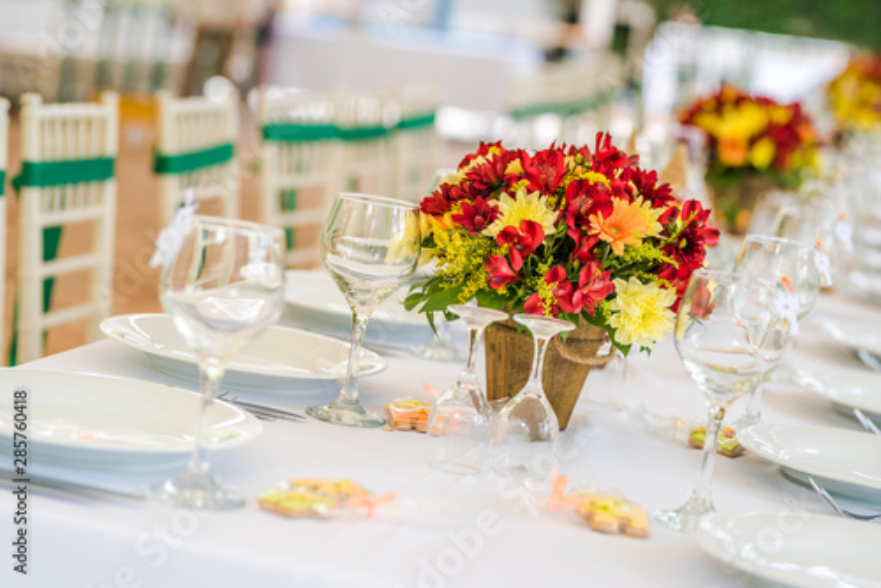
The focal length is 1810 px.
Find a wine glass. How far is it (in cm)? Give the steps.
Pixel: (219, 326)
Edges: (191, 506), (233, 220)
Size in pixels = sqrt((233 - 191)^2 + (506 - 220)^2) = 289 px
Actual size ≈ 22.9 cm
Depth = focal length * actual size / size in pixels = 1810 * 22.9 / 289 = 143.4 cm
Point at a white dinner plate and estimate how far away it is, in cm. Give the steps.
Pixel: (249, 363)
Edges: (101, 328), (379, 370)
Size in pixels = sqrt((379 - 101)^2 + (370 - 328)^2) = 281 px
Actual size ≈ 28.1 cm
Depth = focal length * actual size / size in pixels = 1810 * 28.1 / 281 = 181.0 cm
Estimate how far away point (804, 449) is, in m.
1.748
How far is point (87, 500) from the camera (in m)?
1.438
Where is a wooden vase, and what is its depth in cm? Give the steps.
Pixel: (555, 363)
Edges: (487, 361), (605, 363)
Size in pixels = sqrt((605 - 487)^2 + (363 - 361)^2) = 118 px
Actual size ≈ 11.5 cm
Depth = focal length * actual size / size in pixels = 1810 * 11.5 / 118 = 176.4 cm
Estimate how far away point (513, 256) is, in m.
1.666
